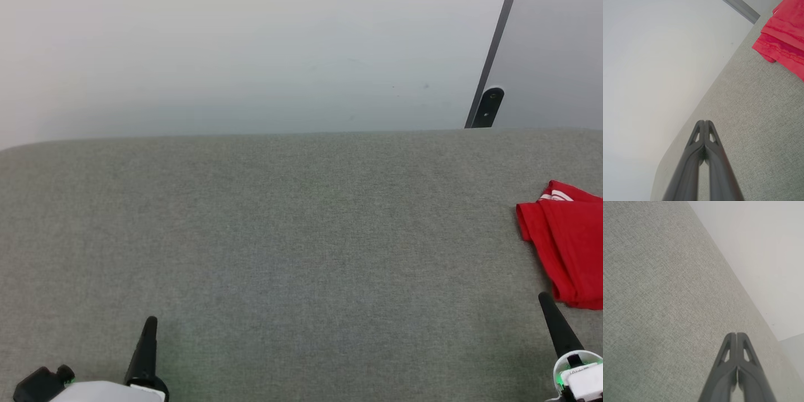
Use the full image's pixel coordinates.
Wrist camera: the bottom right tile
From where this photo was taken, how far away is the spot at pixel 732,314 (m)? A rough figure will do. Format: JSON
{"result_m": 0.31}
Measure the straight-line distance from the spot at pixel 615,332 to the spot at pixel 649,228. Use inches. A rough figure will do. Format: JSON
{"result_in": 6}
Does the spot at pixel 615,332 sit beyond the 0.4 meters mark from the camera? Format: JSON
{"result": false}
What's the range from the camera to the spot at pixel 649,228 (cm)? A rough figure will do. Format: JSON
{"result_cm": 24}
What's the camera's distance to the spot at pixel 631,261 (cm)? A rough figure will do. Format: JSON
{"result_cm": 20}
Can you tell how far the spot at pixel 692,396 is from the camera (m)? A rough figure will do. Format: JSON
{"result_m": 0.19}
